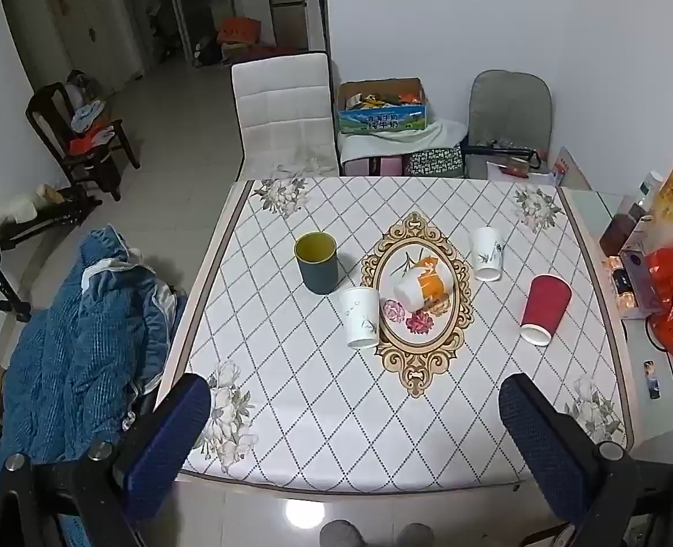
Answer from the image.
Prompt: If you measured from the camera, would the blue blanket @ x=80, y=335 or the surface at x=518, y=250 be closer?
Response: The surface at x=518, y=250.

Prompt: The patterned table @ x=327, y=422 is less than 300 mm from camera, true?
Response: Nope.

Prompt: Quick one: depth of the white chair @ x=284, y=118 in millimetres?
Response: ~1354 mm.

